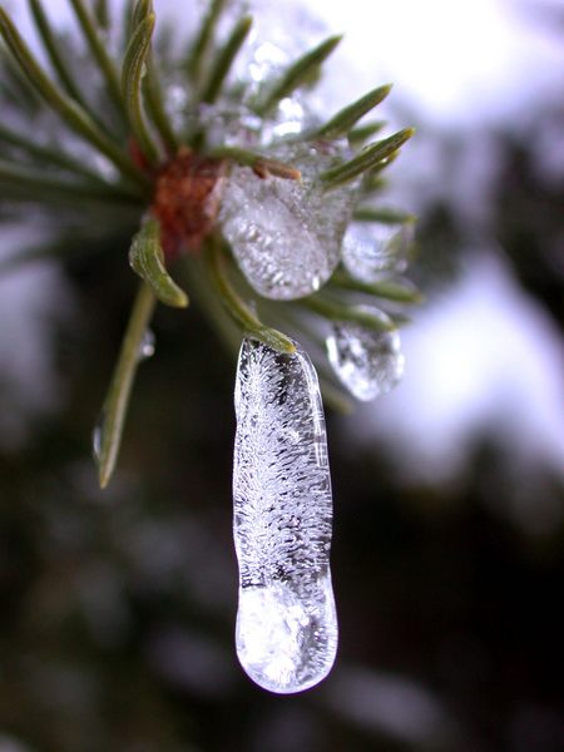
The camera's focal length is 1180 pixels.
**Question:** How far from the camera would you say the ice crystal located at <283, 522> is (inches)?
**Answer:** Roughly 3.4 in from the viewpoint.

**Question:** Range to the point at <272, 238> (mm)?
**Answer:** Roughly 98 mm.

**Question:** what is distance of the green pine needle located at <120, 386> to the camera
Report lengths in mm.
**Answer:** 96 mm or so.

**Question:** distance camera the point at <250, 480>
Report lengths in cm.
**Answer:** The depth is 8.6 cm.

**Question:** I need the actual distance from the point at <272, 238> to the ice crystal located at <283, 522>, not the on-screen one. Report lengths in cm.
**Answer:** Around 2.5 cm.

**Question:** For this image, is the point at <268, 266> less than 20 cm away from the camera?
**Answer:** Yes.

